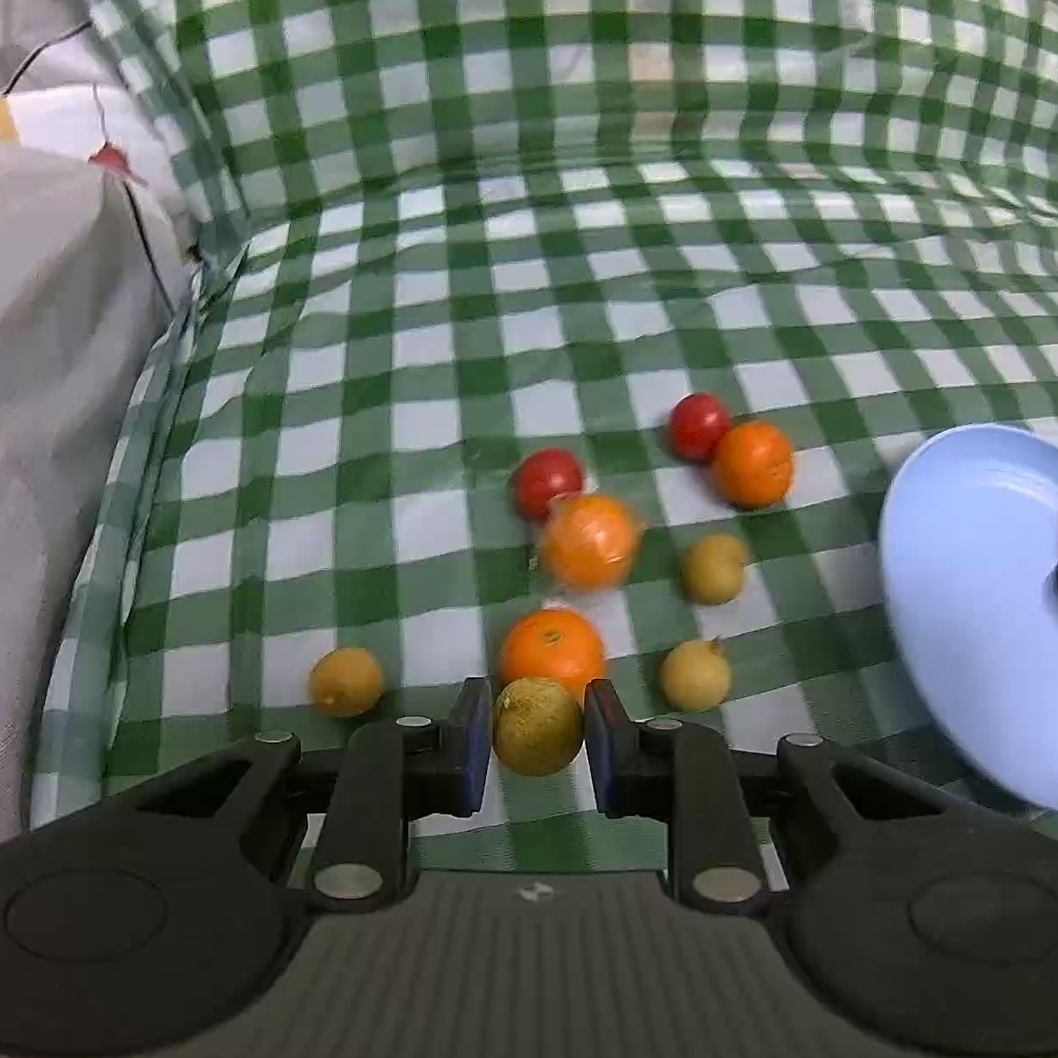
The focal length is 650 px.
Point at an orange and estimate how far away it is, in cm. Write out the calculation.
Location: (551, 642)
Edges: (504, 639), (605, 664)
Apparent size = √((605 − 504)² + (664 − 639)²) = 104 px
Real size ≈ 3.7 cm
Depth = focal length × real size ÷ apparent size = 650 × 3.7 ÷ 104 = 23.1 cm
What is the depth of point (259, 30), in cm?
31.3
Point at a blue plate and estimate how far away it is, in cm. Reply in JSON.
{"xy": [1041, 696], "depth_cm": 22.0}
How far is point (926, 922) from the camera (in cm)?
4.7
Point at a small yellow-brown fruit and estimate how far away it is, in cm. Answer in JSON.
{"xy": [344, 681], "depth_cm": 22.5}
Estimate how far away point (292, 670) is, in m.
0.247
